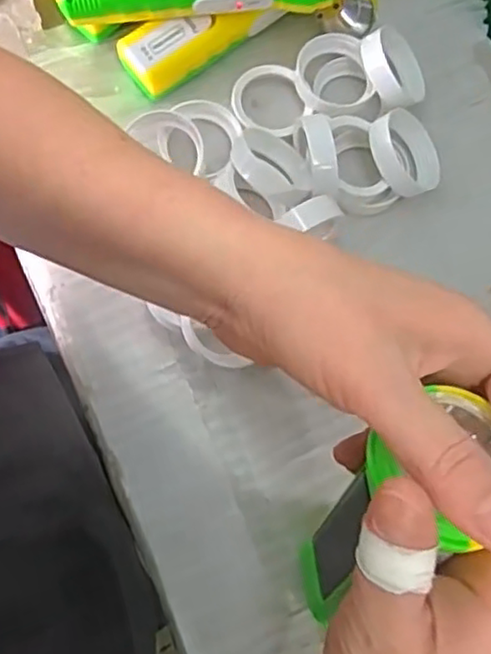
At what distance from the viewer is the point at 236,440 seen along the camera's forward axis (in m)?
0.374

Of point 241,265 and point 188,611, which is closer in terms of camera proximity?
point 241,265

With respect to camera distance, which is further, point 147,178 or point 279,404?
point 279,404

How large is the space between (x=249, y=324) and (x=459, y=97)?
0.908 ft

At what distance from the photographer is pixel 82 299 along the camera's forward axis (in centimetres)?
38.2

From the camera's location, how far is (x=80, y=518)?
0.245 meters

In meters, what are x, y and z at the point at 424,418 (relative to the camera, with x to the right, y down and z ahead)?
(0.053, 0.026, 0.204)

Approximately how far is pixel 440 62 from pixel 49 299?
0.961 ft

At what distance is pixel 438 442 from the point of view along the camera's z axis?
0.668 ft

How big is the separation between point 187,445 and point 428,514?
18.8 centimetres

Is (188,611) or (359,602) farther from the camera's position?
(188,611)

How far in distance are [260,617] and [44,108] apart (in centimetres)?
26.3

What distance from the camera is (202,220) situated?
23.3cm

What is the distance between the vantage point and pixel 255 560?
0.358 m

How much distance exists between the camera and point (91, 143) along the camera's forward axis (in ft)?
0.833

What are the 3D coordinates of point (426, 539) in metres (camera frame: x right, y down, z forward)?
(0.053, 0.061, 0.208)

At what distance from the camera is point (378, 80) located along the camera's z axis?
390 mm

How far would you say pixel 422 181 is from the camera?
38.5 centimetres

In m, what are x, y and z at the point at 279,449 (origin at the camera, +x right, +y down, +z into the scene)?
(0.018, 0.064, 0.375)

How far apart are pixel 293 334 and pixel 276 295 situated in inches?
0.55

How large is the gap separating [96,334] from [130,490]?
0.281 ft
